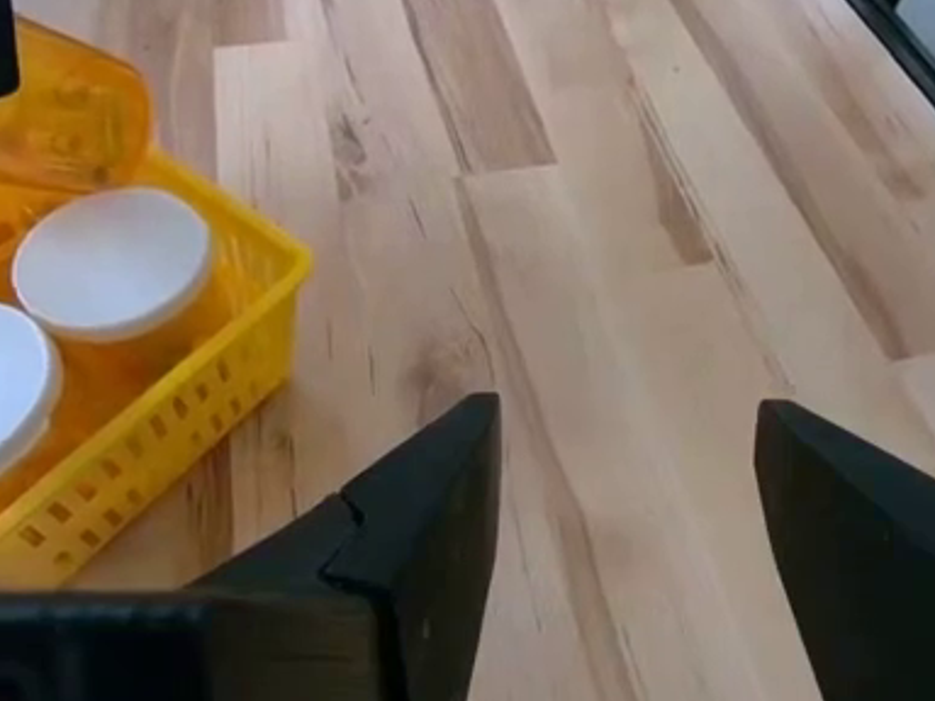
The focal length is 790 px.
- Should the camera pan right to bring the bottle at pixel x=57, y=137 to the centre of the shot?
- no
- If the camera were rotated 180 degrees about its viewing axis, would the bottle at pixel x=57, y=137 appear to the left of the gripper?
- no
